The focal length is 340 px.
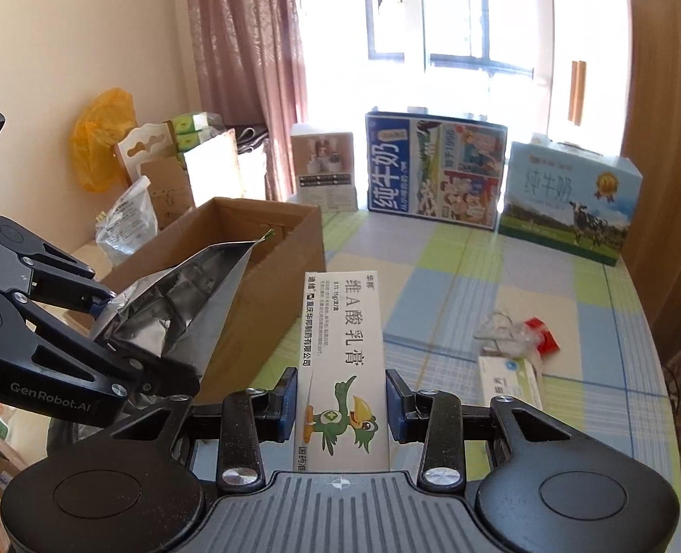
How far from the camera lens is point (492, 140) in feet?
1.810

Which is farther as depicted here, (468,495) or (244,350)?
(244,350)

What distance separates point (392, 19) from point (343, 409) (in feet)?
9.642

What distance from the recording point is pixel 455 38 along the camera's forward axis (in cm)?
166.8

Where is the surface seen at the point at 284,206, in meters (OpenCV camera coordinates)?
(-0.084, -0.107, 0.515)

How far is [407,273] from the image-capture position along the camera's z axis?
1.864ft

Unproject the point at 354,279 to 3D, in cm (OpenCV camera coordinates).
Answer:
(0.6, 0.1, 15.9)

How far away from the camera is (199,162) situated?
118.2cm

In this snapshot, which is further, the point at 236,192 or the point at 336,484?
the point at 236,192

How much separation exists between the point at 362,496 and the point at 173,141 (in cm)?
174.6

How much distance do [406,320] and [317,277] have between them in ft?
1.127

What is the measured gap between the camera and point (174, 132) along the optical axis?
1.406 m

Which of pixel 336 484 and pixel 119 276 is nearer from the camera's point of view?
pixel 336 484

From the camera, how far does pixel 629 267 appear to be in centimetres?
64.6

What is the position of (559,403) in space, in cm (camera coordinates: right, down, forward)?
(26.9, 15.3, 34.1)

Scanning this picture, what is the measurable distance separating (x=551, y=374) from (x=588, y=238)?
1.103 ft

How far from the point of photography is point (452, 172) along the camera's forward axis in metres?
0.624

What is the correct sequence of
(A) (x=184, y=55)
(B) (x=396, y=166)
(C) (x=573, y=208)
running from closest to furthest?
(C) (x=573, y=208), (B) (x=396, y=166), (A) (x=184, y=55)

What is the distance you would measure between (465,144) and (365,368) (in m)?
0.574

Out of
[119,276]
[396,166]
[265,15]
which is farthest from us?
[265,15]

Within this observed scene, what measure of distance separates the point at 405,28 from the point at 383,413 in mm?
1784

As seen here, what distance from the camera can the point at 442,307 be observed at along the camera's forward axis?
1.636ft

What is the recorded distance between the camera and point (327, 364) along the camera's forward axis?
0.437 feet
